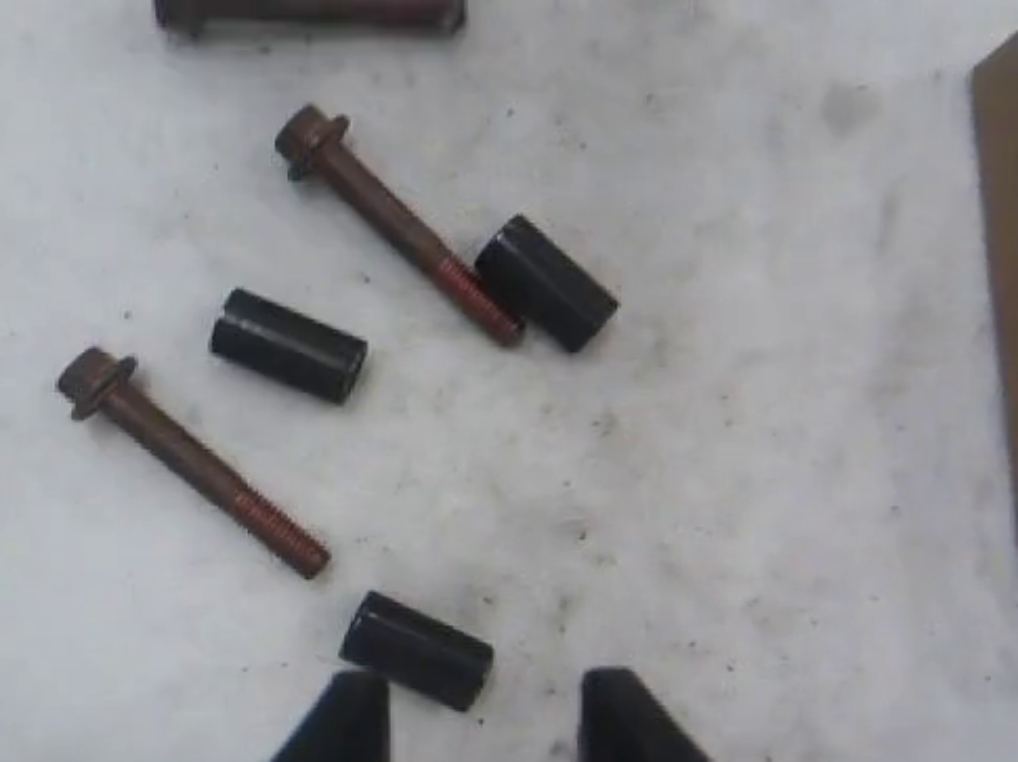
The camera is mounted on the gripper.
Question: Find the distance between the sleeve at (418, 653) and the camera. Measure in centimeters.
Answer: About 23.9 cm.

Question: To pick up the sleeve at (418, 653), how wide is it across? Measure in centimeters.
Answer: About 1.7 cm.

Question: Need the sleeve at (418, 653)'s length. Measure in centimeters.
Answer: About 3.5 cm.

